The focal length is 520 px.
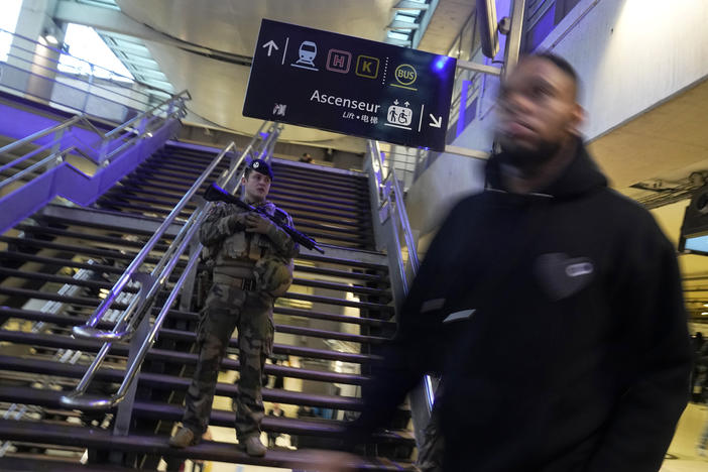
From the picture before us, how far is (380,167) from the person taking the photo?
910cm

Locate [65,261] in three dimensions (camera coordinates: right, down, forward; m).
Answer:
(-3.16, 0.28, 5.73)

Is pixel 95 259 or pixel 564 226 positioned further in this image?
pixel 95 259

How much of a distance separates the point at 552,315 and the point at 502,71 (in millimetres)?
3352

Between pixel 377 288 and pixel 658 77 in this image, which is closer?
pixel 658 77

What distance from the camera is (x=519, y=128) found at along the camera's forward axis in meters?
1.00

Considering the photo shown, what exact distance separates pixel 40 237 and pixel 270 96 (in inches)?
138

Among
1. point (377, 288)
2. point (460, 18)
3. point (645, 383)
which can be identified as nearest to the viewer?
point (645, 383)

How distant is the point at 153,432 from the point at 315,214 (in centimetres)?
519

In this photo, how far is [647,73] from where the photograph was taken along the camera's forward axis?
3.68 meters

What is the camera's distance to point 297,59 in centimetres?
499

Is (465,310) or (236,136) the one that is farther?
(236,136)

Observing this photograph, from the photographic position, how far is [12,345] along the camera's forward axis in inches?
292

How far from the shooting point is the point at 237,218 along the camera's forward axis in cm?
365

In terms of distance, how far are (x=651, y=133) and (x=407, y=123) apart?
1.98m

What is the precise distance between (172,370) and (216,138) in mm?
21417

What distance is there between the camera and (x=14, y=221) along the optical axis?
6.04 metres

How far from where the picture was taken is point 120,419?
367cm

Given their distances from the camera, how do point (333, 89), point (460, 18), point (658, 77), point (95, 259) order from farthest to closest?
1. point (460, 18)
2. point (95, 259)
3. point (333, 89)
4. point (658, 77)

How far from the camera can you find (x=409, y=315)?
1.16 m

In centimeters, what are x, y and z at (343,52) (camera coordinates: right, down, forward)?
(-10, -174, 497)

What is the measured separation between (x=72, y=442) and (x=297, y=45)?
149 inches

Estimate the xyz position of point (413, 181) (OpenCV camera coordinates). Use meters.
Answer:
(1.26, -1.18, 11.22)
